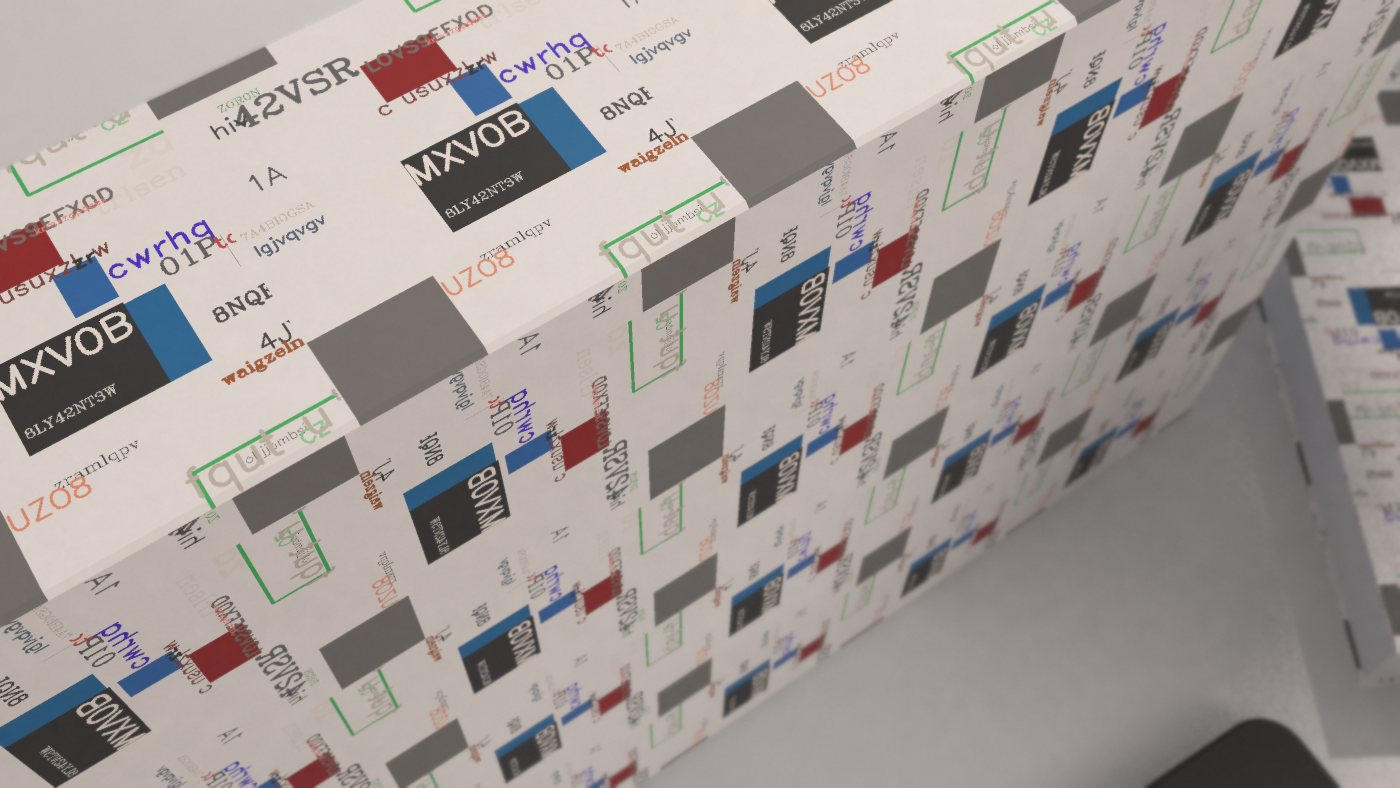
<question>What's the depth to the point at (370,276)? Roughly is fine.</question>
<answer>7 in</answer>
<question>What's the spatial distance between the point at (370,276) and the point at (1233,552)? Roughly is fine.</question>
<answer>11 in</answer>
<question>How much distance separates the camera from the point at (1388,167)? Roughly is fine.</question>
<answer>17 in</answer>
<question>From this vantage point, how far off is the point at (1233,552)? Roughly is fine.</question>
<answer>16 in</answer>
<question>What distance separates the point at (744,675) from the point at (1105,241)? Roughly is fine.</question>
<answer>5 in</answer>
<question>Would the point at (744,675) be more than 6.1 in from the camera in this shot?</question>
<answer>Yes</answer>
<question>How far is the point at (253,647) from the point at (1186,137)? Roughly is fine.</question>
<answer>7 in</answer>
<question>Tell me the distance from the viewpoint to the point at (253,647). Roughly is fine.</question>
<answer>8 in</answer>
